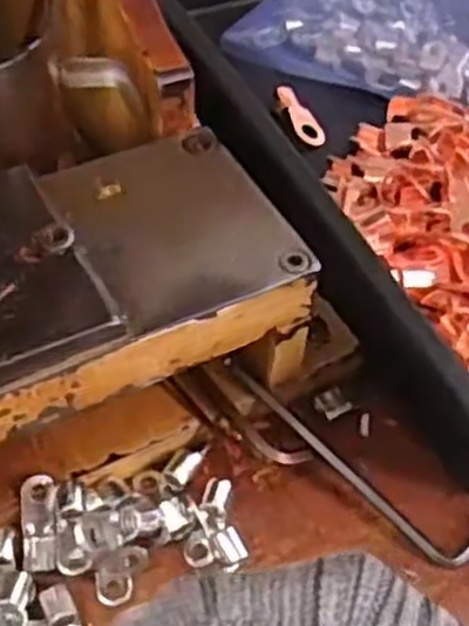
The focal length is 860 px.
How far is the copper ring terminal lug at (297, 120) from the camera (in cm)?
47.1
